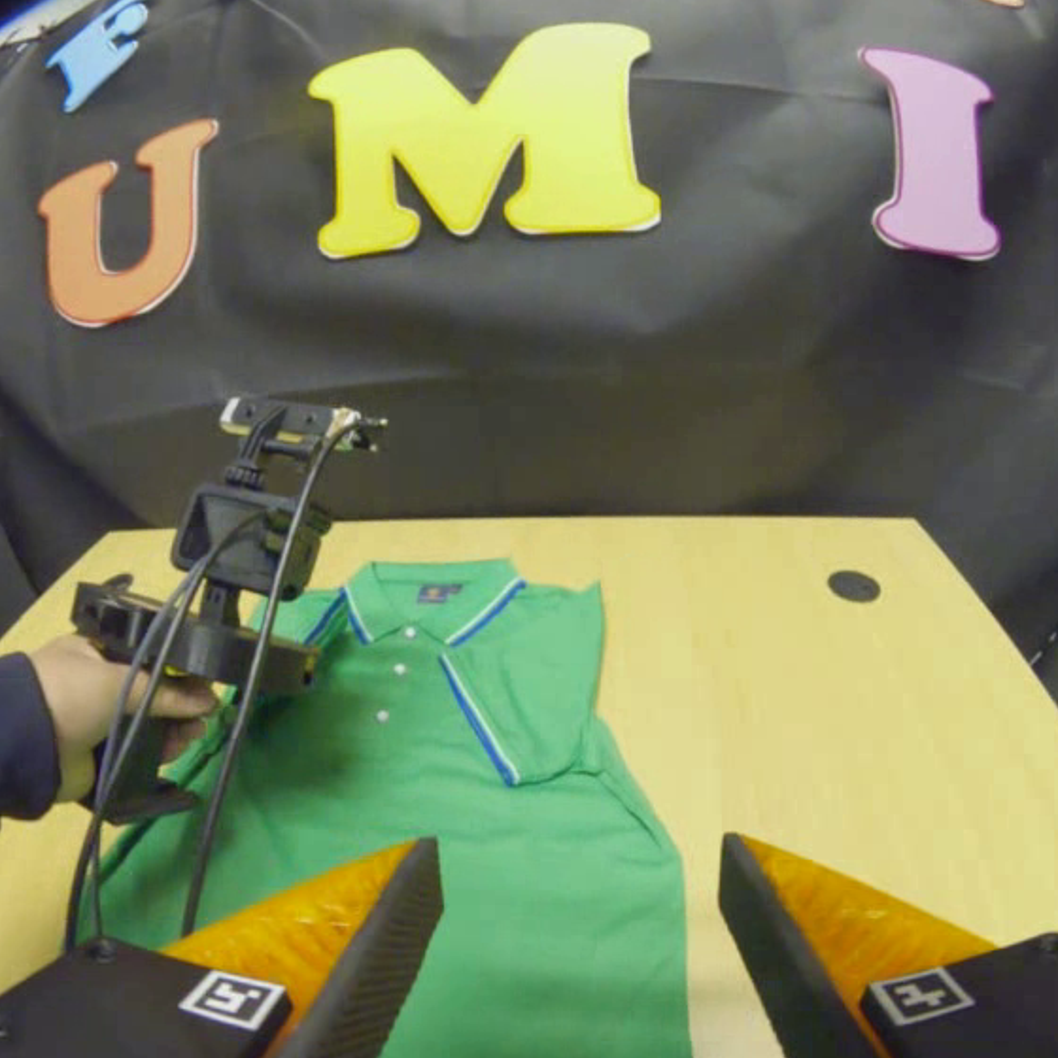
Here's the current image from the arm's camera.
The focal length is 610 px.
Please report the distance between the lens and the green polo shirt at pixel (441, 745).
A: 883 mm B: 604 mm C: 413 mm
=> C
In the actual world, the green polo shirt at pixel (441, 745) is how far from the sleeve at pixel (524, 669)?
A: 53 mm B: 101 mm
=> B
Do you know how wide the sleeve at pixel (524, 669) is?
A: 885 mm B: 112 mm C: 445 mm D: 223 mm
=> B
